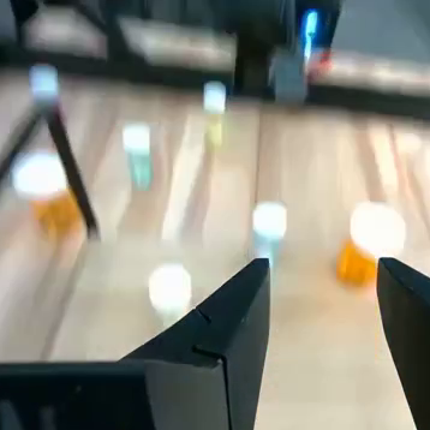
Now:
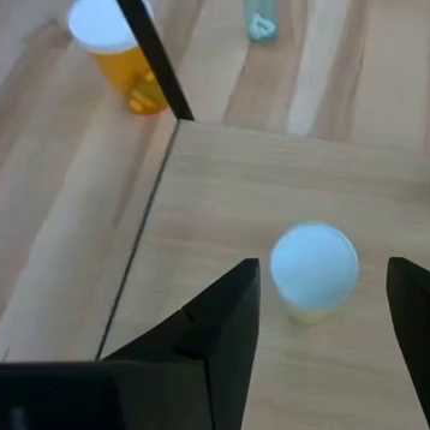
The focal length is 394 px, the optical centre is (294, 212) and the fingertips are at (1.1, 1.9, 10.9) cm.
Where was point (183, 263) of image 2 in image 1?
[96, 319]
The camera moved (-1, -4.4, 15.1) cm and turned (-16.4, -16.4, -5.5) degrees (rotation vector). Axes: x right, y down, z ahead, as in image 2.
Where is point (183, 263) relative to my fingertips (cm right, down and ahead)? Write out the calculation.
Same point in image 1: (96, 319)
Lens distortion: small
With the camera's turn undone = (96, 319) rotated by (16.4, 16.4, 5.5) degrees = (223, 187)
Parallax in y = 187 - 263 = -76 px
Pixels from centre = 187 - 212 = -25 px
Depth = (focal length × move down - pixels from centre × move ahead) / parallax = (394 × (-4.4) - (-25) × 15.1) / (-76) = (-1733.6 - (-377.5)) / (-76) = -1356.1 / (-76) = 17.8 cm
Right of the camera = (x - centre x) × depth / focal length = (183 - 294) × 17.8 / 394 = -5.0 cm
Down from the camera = (y - centre y) × depth / focal length = (263 - 212) × 17.8 / 394 = 2.3 cm
From the fingertips = (right, down, depth) - fingertips = (-5.0, 2.3, 17.8) - (1.1, 1.9, 10.9) = (-6.1, 0.4, 6.9) cm
Between the fingers? no
